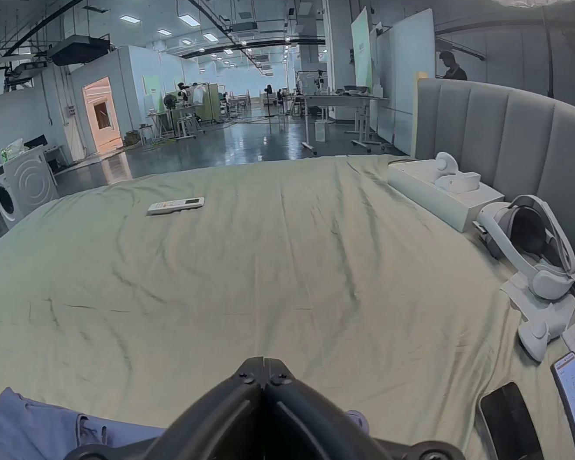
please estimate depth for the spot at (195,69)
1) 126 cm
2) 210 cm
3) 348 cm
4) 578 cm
4
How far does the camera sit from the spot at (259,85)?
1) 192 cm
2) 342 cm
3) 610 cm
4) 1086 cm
3
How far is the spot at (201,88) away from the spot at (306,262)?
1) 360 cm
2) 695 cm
2
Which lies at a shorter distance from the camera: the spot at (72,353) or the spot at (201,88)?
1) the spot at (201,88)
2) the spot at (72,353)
2
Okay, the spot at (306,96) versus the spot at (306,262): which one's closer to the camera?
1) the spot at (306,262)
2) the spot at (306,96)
1
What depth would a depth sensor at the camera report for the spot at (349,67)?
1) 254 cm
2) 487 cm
2
